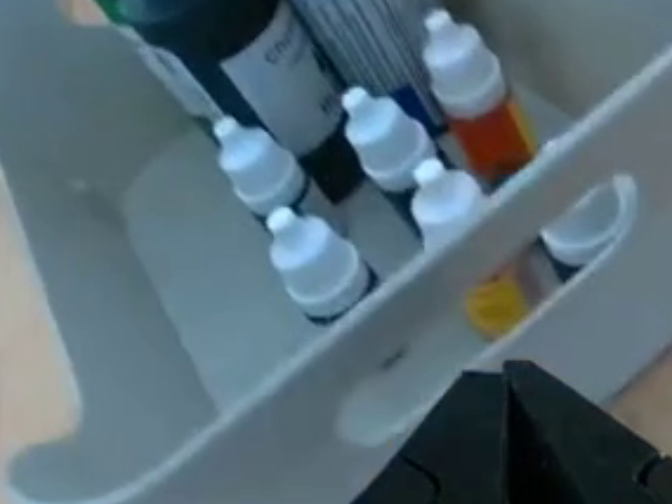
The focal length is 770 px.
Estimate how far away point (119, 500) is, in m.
0.095
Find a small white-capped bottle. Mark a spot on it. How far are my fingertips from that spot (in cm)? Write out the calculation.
Where the fingertips would meet: at (502, 388), depth ≈ 10.9 cm
Small white-capped bottle: at (260, 163), depth ≈ 18.7 cm
Ahead = object depth - fingertip depth = 18.7 - 10.9 = 7.8 cm
Right of the fingertips ≈ -5.1 cm
Down from the fingertips ≈ -4.2 cm
Distance = √(ahead² + right² + down²) = √(7.8² + (-5.1)² + (-4.2)²) = 10.2 cm
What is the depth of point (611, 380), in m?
0.157
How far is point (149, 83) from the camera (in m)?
0.251
